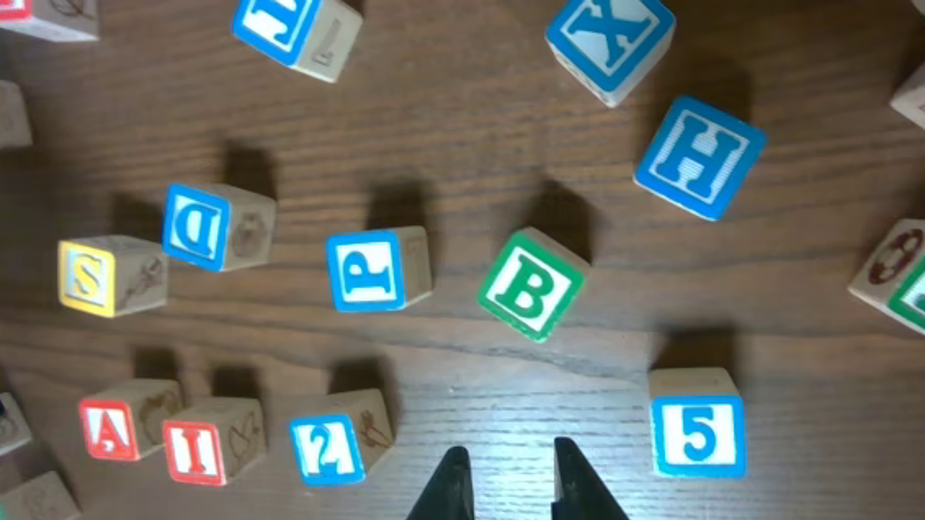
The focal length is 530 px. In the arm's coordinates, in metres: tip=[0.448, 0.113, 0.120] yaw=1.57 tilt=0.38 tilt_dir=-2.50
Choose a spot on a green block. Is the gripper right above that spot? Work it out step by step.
Green block: pixel (536, 278)
Where the gripper would land: (570, 339)
Error right in the picture ≈ -0.009 m
Error up in the picture ≈ 0.028 m
Picture right, in the arm's axes = (cos(yaw), sin(yaw)) = (cos(1.57), sin(1.57)) = (0.001, 1.000)
Picture up, in the arm's axes = (-sin(yaw), cos(yaw)) = (-1.000, 0.001)
Move = error right × picture right + error up × picture up = -0.009 × (0.001, 1.000) + 0.028 × (-1.000, 0.001) = (-0.028, -0.009) m
New position = tip + move = (0.448, 0.113) + (-0.028, -0.009) = (0.420, 0.104) m
Length of the move = √((-0.028)² + (-0.009)²) = 0.029 m
Lined up (within 0.02 m)? 0.029 ≥ 0.02, so no
